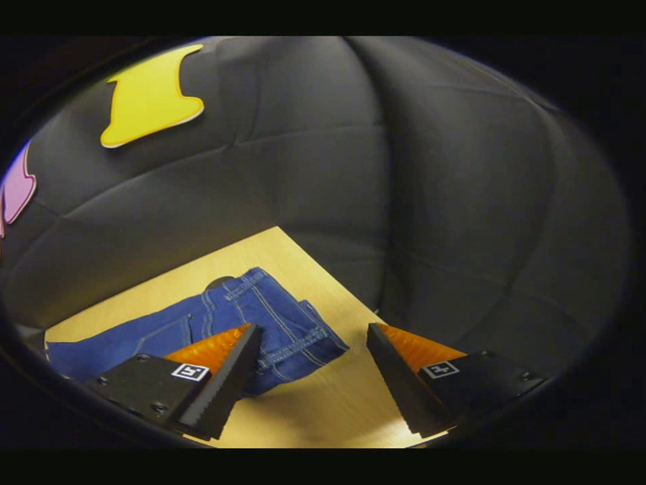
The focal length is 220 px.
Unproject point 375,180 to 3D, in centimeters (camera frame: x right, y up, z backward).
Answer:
(9.1, 11.9, -34.3)

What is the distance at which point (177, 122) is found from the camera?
15.4 centimetres

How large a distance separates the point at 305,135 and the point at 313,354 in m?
0.297

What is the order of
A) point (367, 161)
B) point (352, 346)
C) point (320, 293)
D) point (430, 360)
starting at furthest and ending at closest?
point (367, 161)
point (320, 293)
point (352, 346)
point (430, 360)

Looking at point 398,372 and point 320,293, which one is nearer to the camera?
point 398,372

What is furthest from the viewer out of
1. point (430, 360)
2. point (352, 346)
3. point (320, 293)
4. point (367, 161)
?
point (367, 161)

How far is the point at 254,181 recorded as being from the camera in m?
0.274

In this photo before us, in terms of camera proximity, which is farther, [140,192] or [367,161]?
[367,161]

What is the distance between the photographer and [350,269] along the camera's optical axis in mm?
389

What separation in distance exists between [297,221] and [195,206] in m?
0.161

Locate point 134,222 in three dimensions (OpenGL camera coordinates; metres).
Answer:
(-0.244, 0.032, -0.196)

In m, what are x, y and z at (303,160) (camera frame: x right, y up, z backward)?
(-0.027, 0.135, -0.289)

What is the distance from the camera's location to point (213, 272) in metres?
0.250

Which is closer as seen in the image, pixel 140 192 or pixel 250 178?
pixel 140 192

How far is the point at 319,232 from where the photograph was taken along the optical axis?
35.5 centimetres

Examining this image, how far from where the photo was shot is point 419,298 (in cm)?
35.0

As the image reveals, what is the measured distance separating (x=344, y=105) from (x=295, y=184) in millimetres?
164

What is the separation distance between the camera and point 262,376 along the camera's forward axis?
0.120 metres

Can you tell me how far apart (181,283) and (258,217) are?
0.157 metres

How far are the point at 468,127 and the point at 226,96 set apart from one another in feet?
1.017

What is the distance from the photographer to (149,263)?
23.9 cm

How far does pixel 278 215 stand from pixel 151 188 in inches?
7.70

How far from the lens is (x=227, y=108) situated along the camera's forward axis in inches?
7.41
